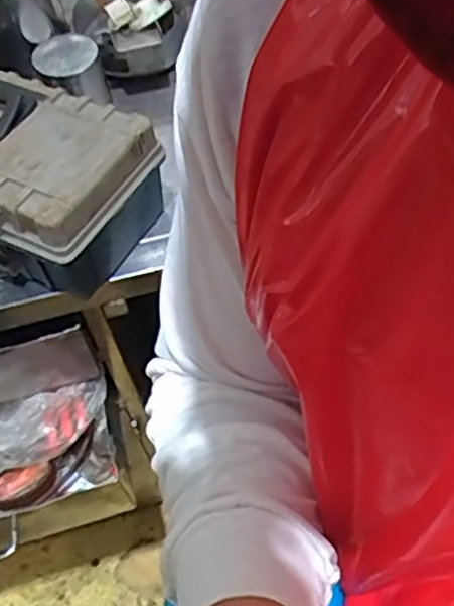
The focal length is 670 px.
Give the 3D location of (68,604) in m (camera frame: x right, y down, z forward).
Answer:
(-0.301, 0.578, 1.314)

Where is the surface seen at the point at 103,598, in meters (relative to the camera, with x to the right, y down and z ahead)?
(-0.236, 0.568, 1.313)

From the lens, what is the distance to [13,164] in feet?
1.931

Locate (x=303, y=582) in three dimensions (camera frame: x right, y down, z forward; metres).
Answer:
(0.030, 0.108, 0.257)

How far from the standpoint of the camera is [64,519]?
0.833 metres

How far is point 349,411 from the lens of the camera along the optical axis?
0.815 feet

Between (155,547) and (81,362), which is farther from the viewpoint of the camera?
(155,547)

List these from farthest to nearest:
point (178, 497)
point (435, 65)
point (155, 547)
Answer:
point (155, 547), point (178, 497), point (435, 65)

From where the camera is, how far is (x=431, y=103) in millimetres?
192

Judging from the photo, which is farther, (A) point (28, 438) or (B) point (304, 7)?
(A) point (28, 438)

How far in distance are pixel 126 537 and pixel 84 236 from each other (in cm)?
94.9

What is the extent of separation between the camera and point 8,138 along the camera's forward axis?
0.609 metres

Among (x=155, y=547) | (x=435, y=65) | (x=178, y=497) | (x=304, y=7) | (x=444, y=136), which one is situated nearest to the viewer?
(x=435, y=65)

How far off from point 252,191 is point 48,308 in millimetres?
483

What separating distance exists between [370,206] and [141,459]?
988 mm

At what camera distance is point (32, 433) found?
0.814m

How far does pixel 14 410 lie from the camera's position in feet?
2.662

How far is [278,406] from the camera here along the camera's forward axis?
13.54 inches

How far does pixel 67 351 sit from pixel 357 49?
61.2 cm

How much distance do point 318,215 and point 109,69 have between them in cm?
63.6

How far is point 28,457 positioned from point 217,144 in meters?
0.660

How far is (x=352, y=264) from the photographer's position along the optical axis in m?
0.214

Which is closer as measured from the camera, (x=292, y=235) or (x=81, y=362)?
(x=292, y=235)
